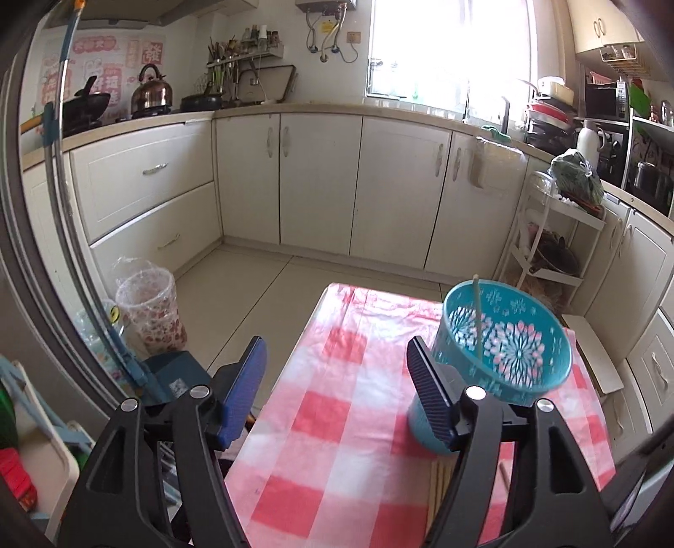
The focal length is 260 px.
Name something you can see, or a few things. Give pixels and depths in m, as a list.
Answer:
- white kitchen cabinets (320, 186): 1.135 m
- floral liner (148, 310): 0.628 m
- basket (518, 351): 0.210 m

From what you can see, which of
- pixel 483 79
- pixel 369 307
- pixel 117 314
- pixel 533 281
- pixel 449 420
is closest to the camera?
pixel 449 420

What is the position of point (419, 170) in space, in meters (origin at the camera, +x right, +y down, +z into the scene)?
(0.353, -0.434, 0.988)

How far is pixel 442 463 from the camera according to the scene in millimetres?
210

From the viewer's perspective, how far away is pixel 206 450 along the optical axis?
49 mm

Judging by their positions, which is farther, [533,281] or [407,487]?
[533,281]

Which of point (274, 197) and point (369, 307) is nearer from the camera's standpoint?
point (369, 307)

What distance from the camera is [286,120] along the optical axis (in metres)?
0.998

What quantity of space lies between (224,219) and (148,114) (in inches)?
29.66

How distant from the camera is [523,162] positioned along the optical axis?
29.16 inches

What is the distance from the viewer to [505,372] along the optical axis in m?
0.209

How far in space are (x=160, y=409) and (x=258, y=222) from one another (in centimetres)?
133.7

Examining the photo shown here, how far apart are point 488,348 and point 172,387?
85.3 centimetres

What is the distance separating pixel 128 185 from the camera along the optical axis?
2.283ft

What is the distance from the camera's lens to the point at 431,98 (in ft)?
4.048

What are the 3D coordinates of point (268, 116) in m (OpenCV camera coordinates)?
(-0.304, -0.719, 0.998)

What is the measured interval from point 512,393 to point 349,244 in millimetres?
1153

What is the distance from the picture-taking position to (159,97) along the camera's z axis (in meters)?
0.825
